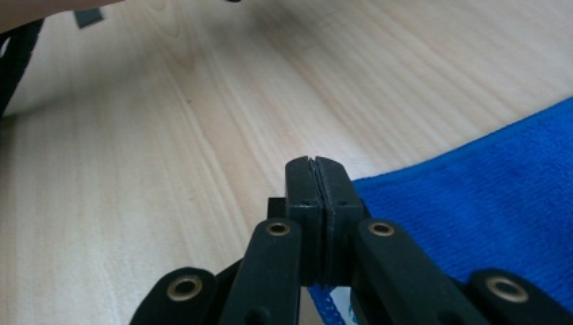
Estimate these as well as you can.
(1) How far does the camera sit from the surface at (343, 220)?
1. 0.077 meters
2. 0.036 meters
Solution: 1. 0.077 meters
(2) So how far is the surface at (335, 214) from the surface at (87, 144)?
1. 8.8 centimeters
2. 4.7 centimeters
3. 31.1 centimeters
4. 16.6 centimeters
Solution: 4. 16.6 centimeters
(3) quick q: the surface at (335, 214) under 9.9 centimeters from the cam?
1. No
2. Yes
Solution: 2. Yes
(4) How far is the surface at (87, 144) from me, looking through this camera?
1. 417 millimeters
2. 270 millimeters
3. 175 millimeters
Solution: 3. 175 millimeters
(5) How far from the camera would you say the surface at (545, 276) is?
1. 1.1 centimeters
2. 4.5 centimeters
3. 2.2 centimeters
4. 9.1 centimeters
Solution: 4. 9.1 centimeters
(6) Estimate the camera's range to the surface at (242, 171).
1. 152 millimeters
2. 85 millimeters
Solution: 1. 152 millimeters
